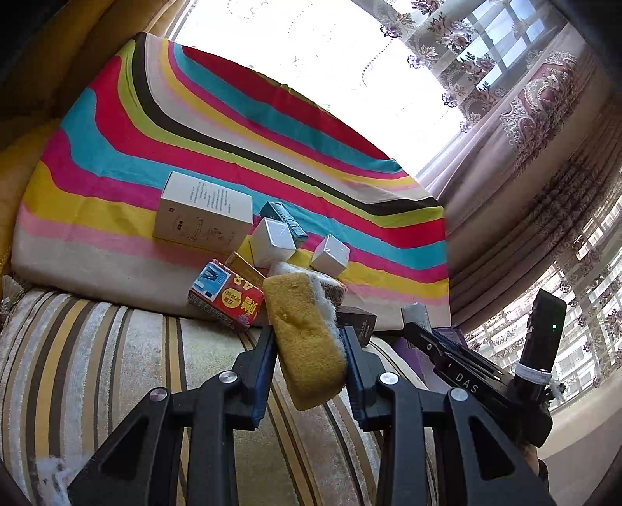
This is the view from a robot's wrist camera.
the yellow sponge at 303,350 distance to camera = 9.7 centimetres
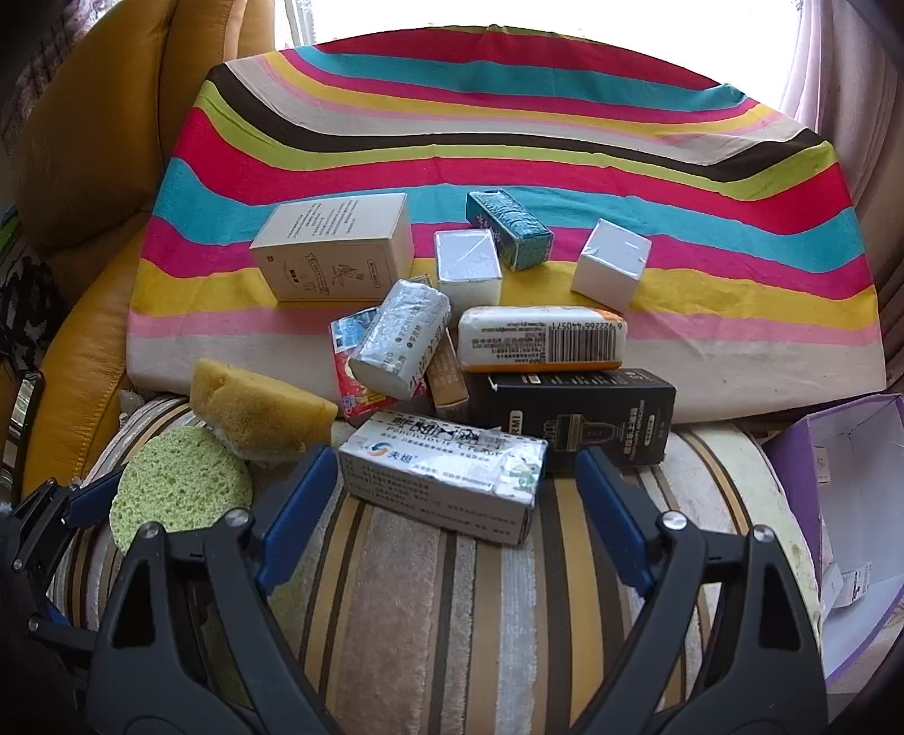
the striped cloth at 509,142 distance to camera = 35.9 centimetres
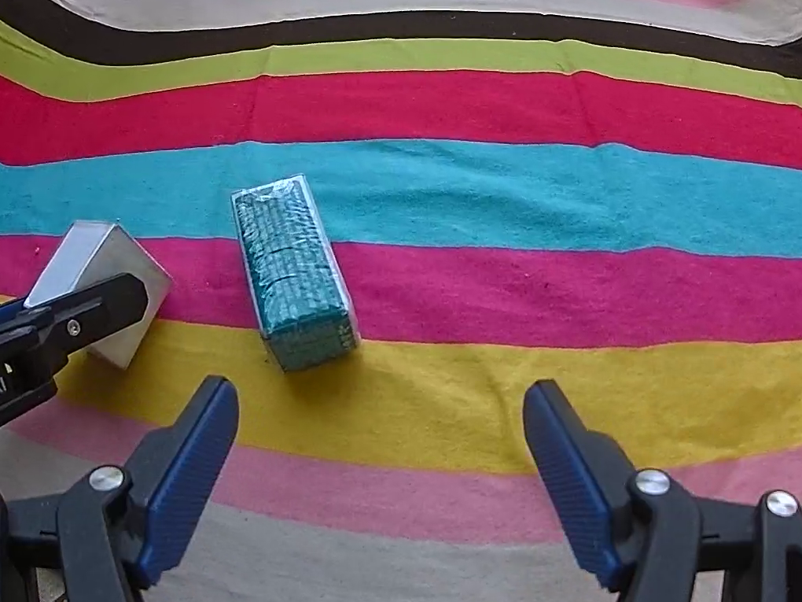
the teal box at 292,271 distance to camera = 15.6 centimetres
